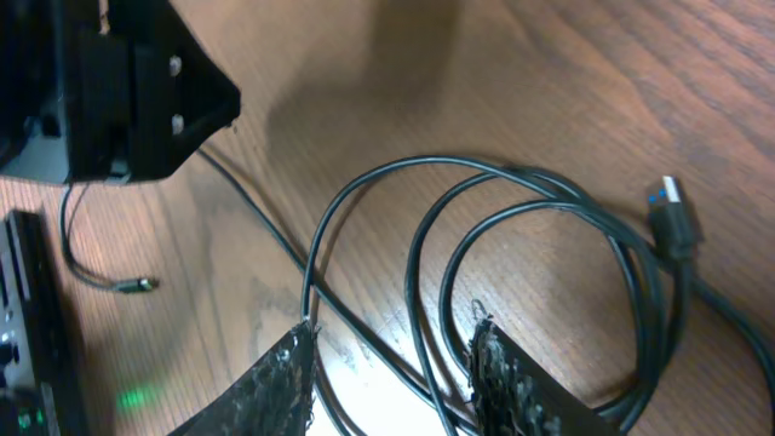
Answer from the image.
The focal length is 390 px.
To reach the plug located at (673, 223), the hand has to go right.
Only counting the approach direction, the plug located at (673, 223) is forward of the fingertip plane by 0.074 m.
